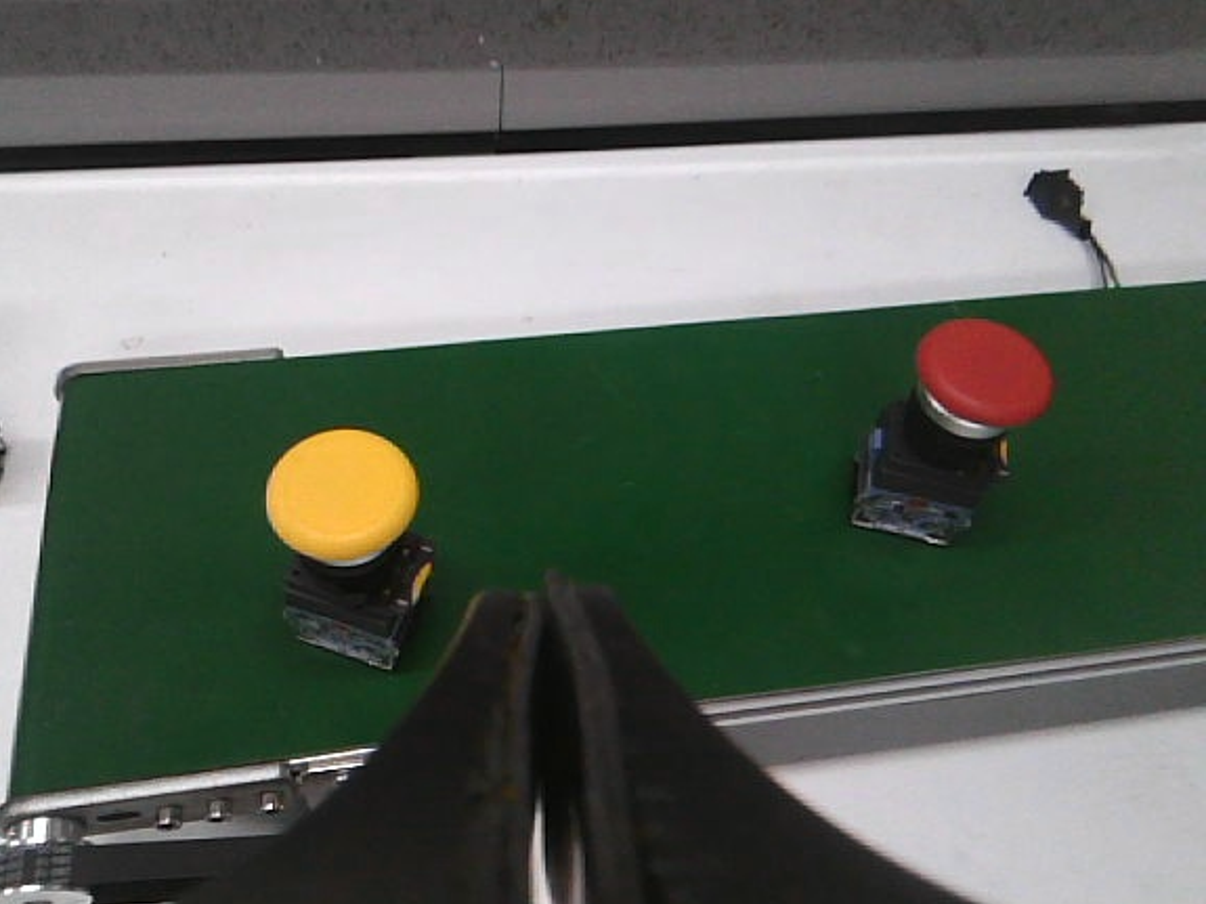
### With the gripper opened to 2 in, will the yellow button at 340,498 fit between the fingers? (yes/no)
yes

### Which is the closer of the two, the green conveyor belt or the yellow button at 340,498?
yellow button

